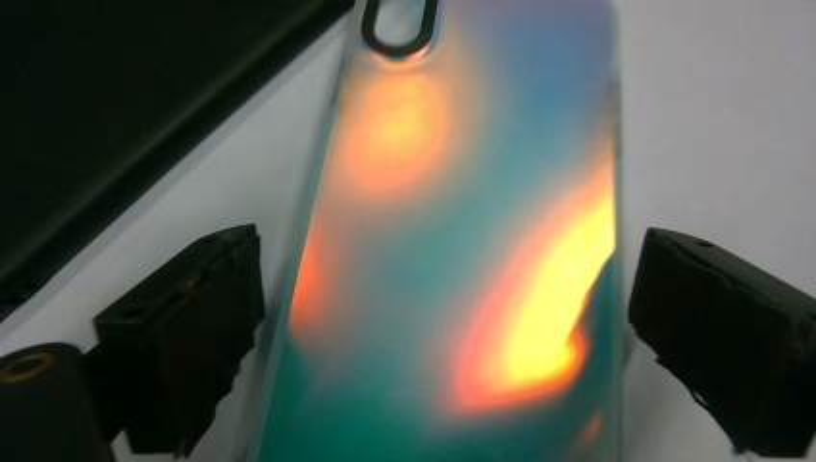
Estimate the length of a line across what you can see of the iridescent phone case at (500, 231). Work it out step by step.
True span ≈ 8.1 cm
Opposite edges: (297, 231), (616, 231)
Apparent span = 616 - 297 = 319 px
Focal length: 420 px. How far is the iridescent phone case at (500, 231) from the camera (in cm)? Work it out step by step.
Distance from the camera = focal length × true span / apparent span = 420 × 8.1 / 319 = 10.7 cm
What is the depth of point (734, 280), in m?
0.064
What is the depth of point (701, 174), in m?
0.112
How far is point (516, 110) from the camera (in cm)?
11.6
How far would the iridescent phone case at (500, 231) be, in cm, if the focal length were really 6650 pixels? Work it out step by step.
Distance from the camera = focal length × true span / apparent span = 6650 × 8.1 / 319 = 168.9 cm
